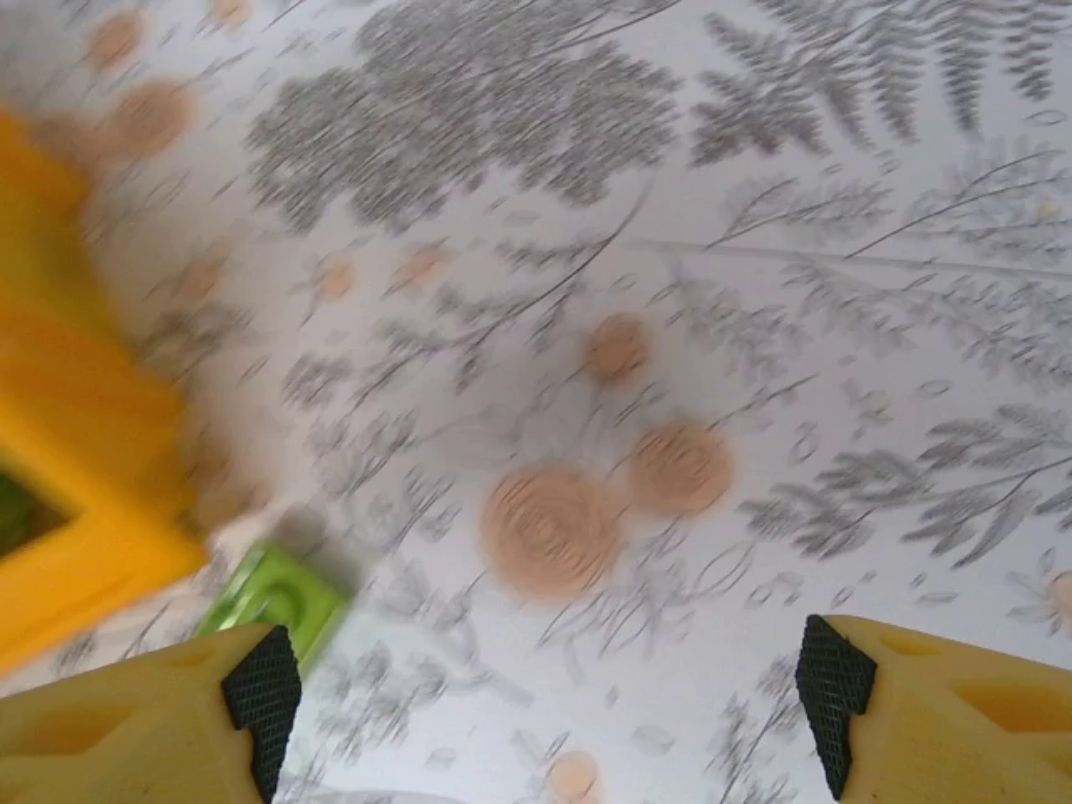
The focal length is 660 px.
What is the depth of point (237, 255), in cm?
21.6
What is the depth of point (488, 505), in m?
0.19
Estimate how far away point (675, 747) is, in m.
0.17
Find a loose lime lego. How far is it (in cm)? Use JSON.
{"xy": [277, 595], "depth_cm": 18.2}
